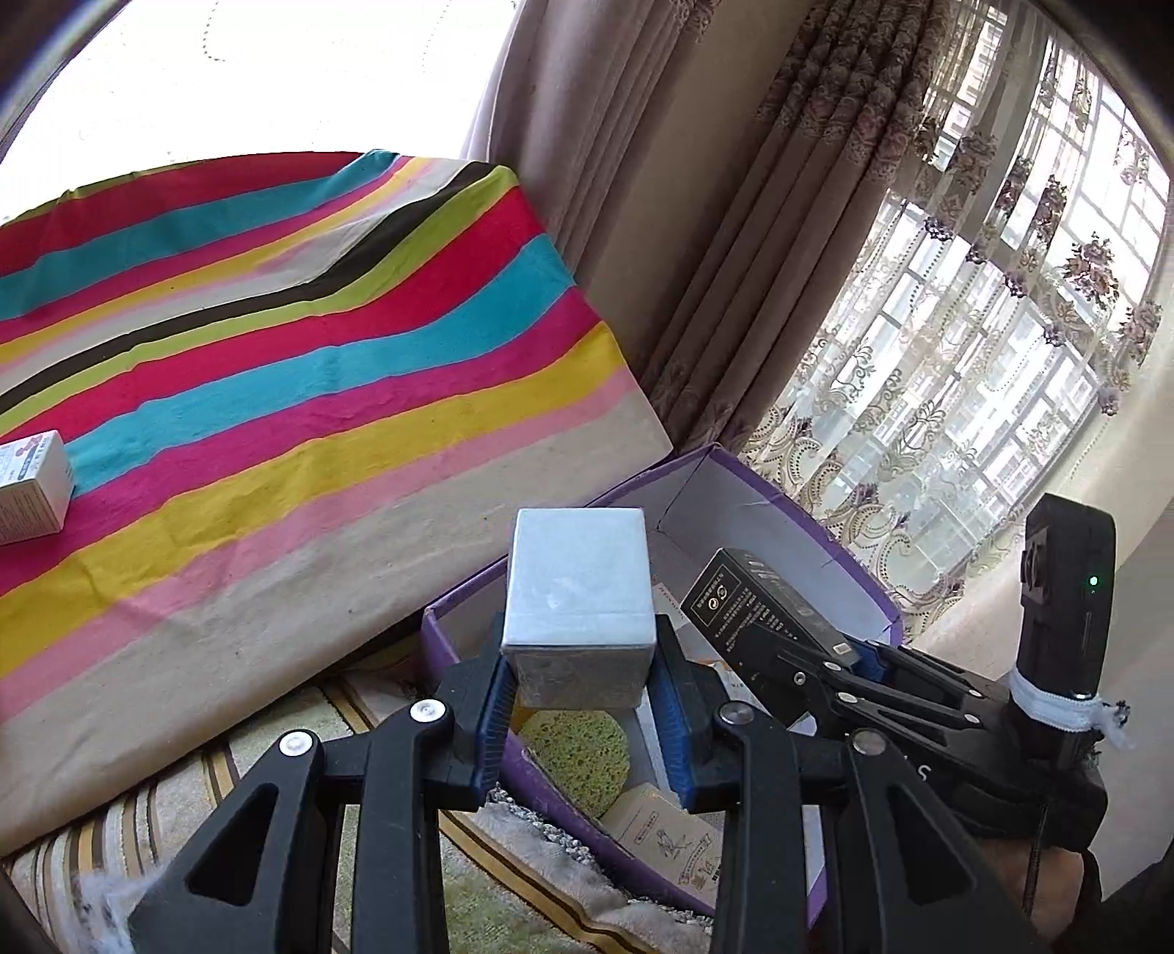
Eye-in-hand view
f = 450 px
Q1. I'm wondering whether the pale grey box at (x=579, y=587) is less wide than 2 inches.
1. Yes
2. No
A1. 1

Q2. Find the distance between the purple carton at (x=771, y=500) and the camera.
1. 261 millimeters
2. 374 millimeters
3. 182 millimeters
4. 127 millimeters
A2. 2

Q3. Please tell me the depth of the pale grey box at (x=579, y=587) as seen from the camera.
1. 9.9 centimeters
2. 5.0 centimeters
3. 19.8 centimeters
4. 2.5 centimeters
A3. 1

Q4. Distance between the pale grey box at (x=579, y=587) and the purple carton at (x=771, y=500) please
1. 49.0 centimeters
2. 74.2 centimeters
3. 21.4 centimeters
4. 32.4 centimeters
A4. 4

